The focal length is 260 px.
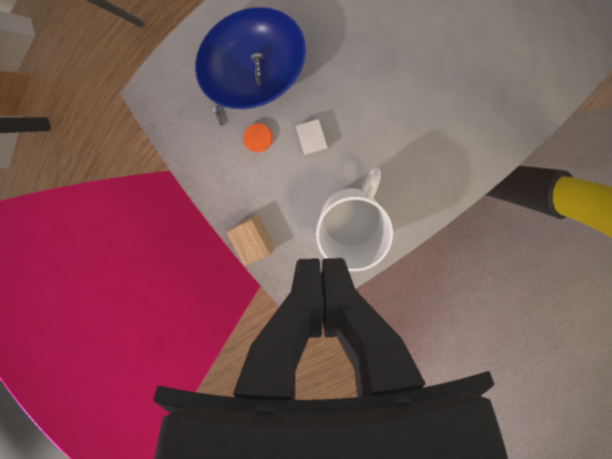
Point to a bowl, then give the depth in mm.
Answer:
[235,64], 343 mm

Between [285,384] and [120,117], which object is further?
[120,117]

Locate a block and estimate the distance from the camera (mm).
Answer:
(311, 137), 347 mm

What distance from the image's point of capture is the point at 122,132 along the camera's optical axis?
43.87 inches

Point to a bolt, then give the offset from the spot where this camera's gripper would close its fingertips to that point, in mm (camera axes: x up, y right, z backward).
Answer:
(257,67), offset (257, -77, -216)

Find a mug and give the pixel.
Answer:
(355,226)

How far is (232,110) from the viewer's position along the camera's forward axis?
1.206 feet

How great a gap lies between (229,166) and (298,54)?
0.20 meters

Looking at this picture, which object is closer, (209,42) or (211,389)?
(209,42)

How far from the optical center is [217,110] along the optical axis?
0.36 metres

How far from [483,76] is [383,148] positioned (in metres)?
0.22

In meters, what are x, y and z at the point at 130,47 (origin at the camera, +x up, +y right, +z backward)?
(1.015, -0.977, -0.983)

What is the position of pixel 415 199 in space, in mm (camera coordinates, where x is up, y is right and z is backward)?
(45, 164, -369)

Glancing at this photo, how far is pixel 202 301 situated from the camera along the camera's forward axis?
685 mm

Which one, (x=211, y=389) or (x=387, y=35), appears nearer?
(x=387, y=35)

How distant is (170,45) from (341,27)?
0.30 m

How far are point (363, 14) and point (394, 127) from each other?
192 millimetres

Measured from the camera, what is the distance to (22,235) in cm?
30.1

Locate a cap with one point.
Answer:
(257, 138)

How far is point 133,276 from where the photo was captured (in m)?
0.53

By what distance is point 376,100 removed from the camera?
34.0 cm

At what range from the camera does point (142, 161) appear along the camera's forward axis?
44.94 inches
